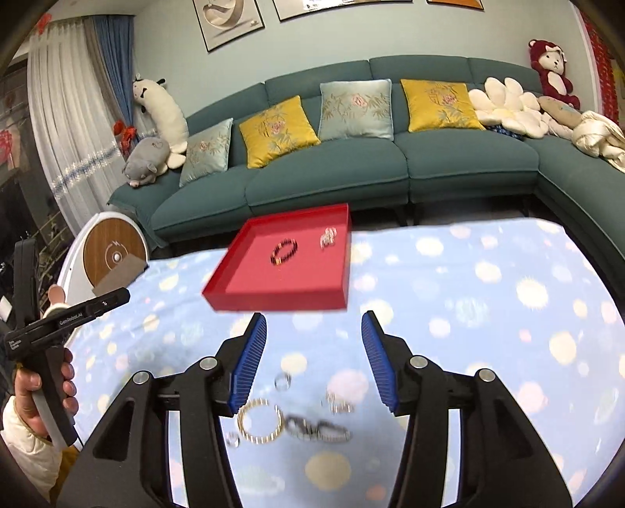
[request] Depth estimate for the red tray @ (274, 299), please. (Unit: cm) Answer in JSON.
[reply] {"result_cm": 34.4}
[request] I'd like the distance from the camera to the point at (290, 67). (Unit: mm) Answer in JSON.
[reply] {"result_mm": 1285}
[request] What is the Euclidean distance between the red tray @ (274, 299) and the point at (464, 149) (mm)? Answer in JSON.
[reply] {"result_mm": 952}
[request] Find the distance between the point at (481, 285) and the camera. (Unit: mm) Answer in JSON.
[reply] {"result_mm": 293}
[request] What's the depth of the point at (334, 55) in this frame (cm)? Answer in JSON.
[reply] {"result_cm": 119.1}
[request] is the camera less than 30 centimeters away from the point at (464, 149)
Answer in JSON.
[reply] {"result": false}
